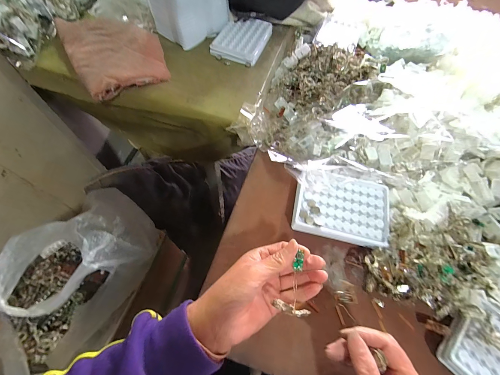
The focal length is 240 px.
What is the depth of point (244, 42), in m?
0.485
